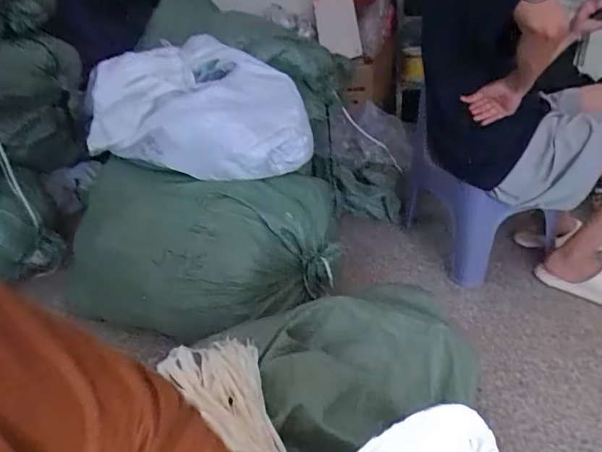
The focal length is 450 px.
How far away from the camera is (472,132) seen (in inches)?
48.04

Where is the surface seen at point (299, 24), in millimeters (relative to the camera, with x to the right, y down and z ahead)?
(-5, -902, 2042)

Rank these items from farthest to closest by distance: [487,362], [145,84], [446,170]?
[446,170] → [145,84] → [487,362]

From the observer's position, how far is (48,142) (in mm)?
1794

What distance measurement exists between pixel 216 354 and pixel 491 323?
0.771 m

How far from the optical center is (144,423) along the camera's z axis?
30.3 centimetres

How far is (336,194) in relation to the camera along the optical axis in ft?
5.421

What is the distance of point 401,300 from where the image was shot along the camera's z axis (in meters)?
1.004

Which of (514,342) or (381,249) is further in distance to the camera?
(381,249)

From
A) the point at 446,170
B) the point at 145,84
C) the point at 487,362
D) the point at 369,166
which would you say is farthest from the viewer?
the point at 369,166

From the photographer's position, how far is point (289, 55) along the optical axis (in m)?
1.541

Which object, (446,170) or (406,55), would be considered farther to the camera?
(406,55)

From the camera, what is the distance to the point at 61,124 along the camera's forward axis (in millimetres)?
1804

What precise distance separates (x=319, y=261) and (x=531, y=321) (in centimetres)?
57.5

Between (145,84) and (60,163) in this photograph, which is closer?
(145,84)

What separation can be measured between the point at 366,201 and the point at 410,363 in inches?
32.93

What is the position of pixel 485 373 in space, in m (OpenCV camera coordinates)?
(0.440, 0.350, 1.081)

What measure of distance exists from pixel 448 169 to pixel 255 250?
698 millimetres

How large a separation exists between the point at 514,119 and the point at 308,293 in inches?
26.70

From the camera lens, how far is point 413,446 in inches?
17.07

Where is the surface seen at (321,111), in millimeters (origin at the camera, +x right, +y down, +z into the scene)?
(76, -424, 1681)

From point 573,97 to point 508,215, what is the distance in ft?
1.162

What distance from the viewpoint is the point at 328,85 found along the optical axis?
169.2 cm
